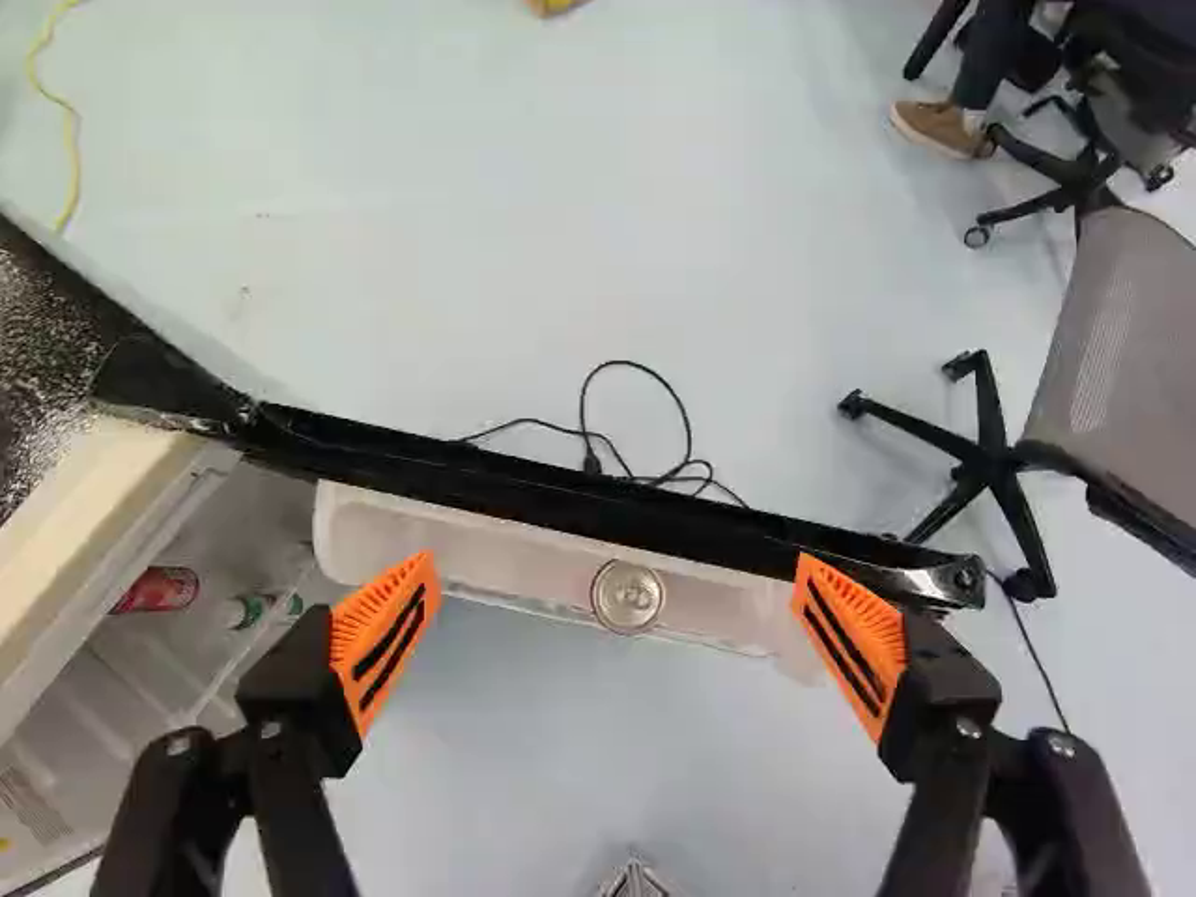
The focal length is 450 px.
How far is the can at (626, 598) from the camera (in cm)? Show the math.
Real size: about 5.4 cm
Opposite edges: (589, 589), (662, 607)
Size in the image = sqrt((662 - 589)^2 + (607 - 589)^2) = 75 px
Depth = focal length * real size / size in the image = 450 * 5.4 / 75 = 32.4 cm
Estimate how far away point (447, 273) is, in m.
1.214
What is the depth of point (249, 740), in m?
0.101
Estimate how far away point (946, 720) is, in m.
0.107
